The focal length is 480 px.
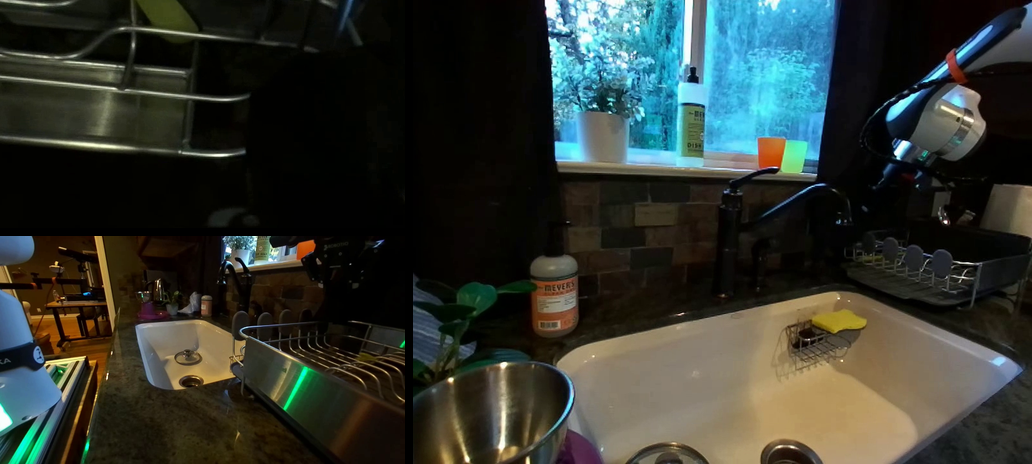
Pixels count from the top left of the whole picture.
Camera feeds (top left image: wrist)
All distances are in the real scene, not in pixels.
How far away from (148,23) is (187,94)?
0.152ft

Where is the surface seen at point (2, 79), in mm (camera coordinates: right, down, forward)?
(-103, -17, 256)

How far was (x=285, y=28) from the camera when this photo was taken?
282 mm

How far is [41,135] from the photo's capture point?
237 millimetres

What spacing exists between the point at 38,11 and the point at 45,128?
0.240 feet

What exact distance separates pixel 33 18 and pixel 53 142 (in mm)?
86

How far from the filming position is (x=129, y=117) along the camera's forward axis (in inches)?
9.95

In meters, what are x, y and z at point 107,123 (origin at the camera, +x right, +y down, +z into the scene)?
(-0.049, 0.005, 0.250)

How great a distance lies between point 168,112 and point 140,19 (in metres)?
0.054

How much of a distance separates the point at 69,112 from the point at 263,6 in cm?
12.0

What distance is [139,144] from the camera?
23.7 centimetres

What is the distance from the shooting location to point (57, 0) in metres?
0.276

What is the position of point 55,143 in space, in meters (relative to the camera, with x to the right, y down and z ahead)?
(-0.070, 0.015, 0.234)

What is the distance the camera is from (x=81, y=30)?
28.6cm

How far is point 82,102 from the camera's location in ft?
0.847

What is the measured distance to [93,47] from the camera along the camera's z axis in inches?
10.18

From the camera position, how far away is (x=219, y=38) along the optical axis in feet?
0.891

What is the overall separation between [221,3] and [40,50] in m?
0.112
